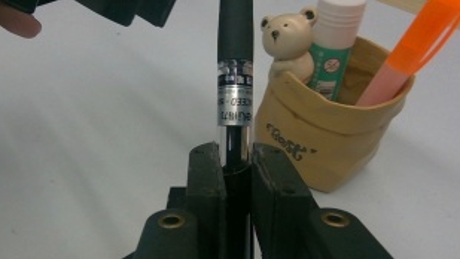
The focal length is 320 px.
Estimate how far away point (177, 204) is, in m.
0.081
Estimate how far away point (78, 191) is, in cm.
22.5
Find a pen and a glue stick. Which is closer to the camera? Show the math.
Pen: at (438, 20), depth: about 13.3 cm
Glue stick: at (341, 2), depth: about 16.9 cm
Comparison: 13.3 < 16.9
Closer: pen
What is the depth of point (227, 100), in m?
0.084
